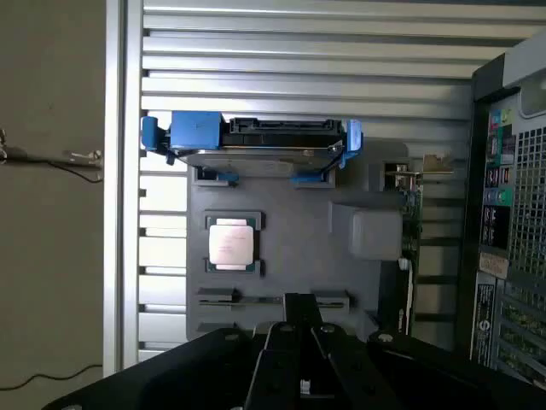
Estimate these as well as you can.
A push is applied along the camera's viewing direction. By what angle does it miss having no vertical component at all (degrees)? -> 88
